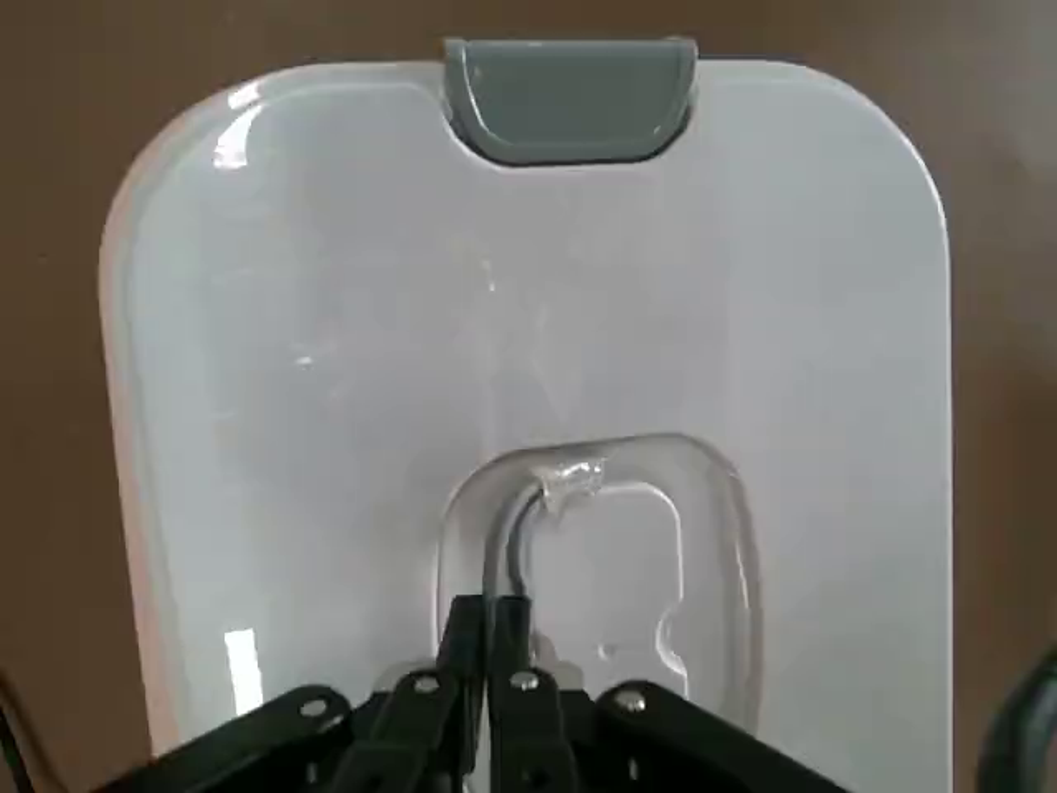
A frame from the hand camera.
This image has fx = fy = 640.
Exceeds 2.3 inches in width: the grey clip?
A) No B) Yes
Answer:
A)
Can u tell how long the grey clip is
A) 1.2 inches B) 2.5 inches
Answer:
B)
